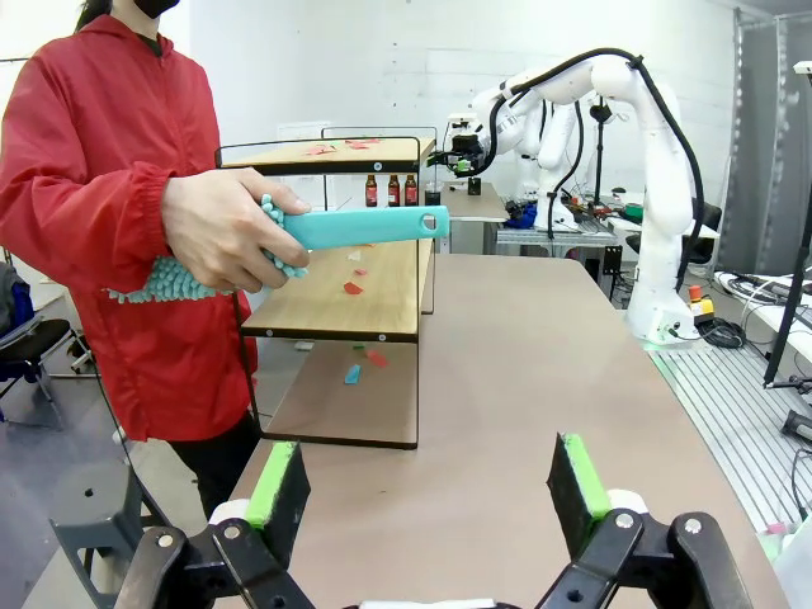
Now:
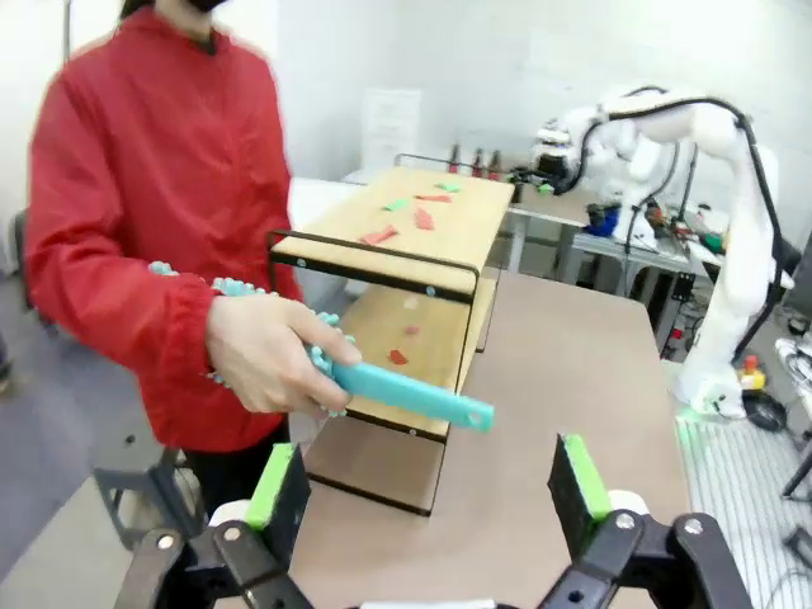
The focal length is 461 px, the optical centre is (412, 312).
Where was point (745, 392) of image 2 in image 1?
[697, 319]
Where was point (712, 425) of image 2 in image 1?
[674, 352]
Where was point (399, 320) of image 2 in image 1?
[346, 268]
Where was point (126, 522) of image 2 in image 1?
[100, 588]
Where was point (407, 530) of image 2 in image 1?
[396, 466]
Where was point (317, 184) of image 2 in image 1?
hidden
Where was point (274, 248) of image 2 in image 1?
[222, 166]
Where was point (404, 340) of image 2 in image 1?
[354, 278]
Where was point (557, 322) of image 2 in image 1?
[499, 283]
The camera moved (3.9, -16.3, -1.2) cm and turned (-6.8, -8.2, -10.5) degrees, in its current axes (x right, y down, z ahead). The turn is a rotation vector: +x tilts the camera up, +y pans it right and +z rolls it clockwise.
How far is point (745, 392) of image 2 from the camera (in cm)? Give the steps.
Same point in image 1: (697, 319)
Lens distortion: too large to triangulate
Estimated depth ≈ 101.1 cm
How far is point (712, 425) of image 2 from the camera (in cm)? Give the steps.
Same point in image 1: (674, 352)
Lens distortion: too large to triangulate
Estimated depth ≈ 94.1 cm
